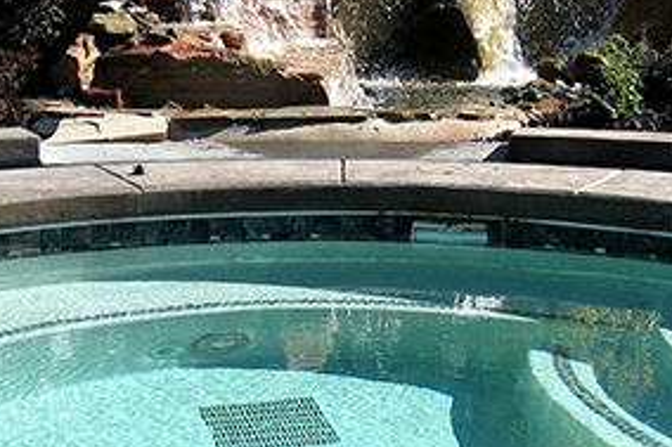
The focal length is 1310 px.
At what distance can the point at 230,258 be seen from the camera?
6.23 meters

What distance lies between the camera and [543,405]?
14.3 feet

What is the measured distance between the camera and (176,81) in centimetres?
906

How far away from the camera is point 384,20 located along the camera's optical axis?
12346 mm

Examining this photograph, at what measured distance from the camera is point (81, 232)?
20.2 ft

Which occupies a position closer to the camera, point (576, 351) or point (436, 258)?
point (576, 351)

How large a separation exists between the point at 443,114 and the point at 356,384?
433cm

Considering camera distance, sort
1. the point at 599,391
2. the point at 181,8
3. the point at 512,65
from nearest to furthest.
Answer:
the point at 599,391 < the point at 181,8 < the point at 512,65

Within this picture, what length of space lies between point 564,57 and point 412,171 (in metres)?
5.98

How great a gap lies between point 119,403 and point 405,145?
13.1 feet

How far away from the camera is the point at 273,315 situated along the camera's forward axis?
5.49m

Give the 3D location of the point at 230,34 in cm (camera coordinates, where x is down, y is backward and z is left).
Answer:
(-137, -951, 76)

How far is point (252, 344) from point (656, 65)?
460cm

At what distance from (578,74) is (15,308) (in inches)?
220

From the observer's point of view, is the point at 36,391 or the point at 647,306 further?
the point at 647,306

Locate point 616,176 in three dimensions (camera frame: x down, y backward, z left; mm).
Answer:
(-238, -6601, -1410)

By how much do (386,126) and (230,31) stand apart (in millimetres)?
1719

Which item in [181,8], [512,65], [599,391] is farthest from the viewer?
[512,65]

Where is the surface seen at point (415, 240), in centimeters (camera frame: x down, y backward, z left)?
(8, -640, -39)

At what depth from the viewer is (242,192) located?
6298 mm

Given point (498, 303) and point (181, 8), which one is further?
point (181, 8)

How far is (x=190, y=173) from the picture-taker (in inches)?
259

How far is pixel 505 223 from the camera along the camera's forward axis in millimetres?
6284
